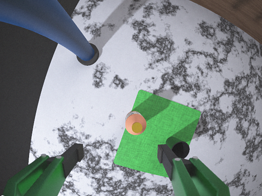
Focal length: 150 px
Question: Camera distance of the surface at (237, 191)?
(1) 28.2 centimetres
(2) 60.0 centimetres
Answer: 2

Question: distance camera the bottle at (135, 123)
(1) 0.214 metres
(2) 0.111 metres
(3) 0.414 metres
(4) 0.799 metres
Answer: 3

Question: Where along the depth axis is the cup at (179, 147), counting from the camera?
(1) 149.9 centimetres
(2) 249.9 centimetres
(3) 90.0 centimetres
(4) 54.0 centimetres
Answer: 4

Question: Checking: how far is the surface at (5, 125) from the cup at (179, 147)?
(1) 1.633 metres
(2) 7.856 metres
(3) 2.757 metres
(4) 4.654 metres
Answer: 1

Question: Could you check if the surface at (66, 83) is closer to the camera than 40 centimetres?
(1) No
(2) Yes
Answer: 1

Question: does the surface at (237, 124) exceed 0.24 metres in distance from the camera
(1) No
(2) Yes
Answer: 2

